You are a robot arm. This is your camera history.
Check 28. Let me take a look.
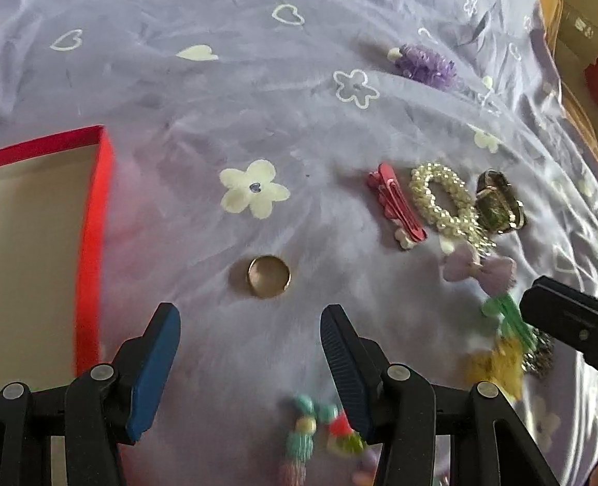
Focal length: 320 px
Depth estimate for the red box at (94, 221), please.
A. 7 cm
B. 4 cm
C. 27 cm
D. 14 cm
D. 14 cm
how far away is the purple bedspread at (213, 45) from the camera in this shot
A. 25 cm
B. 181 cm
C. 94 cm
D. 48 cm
A. 25 cm
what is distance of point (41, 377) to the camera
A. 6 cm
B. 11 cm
B. 11 cm
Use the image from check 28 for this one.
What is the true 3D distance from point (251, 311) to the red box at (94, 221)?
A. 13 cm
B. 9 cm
B. 9 cm
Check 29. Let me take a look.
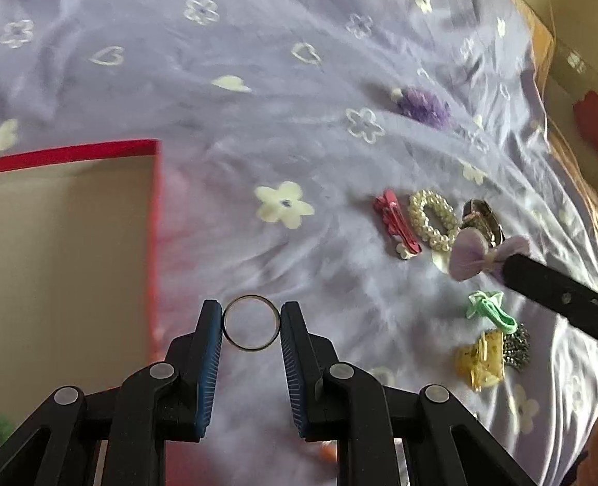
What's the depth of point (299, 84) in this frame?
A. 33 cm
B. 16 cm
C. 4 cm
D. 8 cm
A. 33 cm
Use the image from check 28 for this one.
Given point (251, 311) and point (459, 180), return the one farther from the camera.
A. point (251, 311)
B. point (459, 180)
B. point (459, 180)
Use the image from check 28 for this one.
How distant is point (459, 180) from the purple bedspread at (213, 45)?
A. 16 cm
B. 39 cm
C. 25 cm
C. 25 cm
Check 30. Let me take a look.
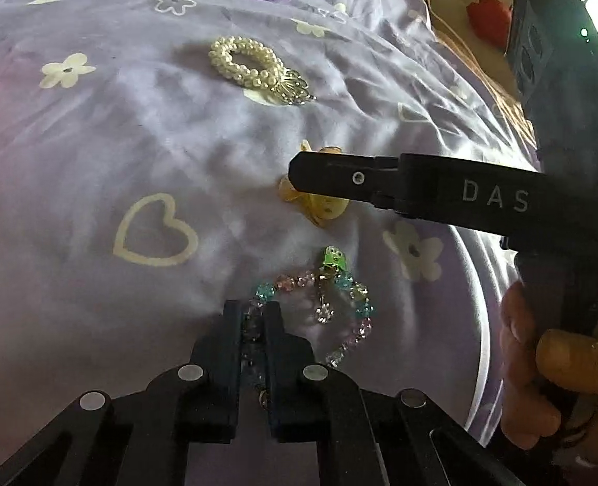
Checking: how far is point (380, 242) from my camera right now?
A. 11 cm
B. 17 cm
B. 17 cm
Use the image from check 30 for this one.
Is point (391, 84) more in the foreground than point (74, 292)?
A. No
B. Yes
A. No
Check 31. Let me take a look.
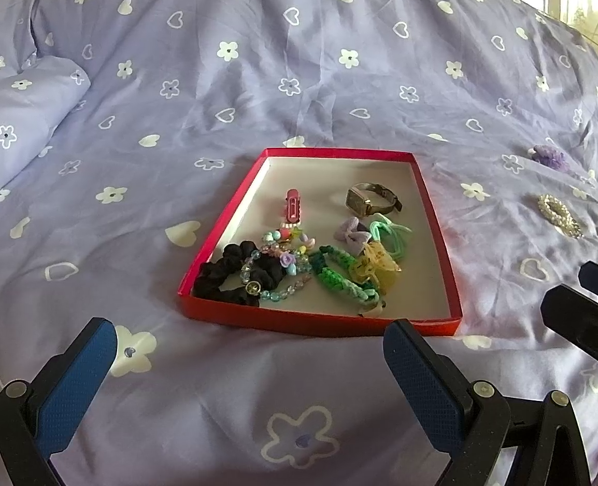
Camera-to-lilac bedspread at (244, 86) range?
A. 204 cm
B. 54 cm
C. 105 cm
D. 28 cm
B. 54 cm
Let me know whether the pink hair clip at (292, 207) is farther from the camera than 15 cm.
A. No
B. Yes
B. Yes
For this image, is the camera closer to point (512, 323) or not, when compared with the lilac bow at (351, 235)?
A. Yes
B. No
A. Yes
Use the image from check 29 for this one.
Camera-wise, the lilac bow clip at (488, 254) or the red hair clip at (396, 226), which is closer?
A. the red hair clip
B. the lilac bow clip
B. the lilac bow clip
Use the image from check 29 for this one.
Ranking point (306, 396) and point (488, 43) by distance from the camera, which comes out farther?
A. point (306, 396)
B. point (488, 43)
B. point (488, 43)
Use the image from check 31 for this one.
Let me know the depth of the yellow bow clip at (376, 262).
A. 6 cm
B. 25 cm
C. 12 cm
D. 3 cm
B. 25 cm
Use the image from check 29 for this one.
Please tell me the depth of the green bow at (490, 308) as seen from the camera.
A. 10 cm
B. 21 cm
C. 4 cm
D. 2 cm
B. 21 cm
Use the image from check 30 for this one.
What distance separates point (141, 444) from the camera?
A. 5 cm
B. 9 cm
A. 5 cm
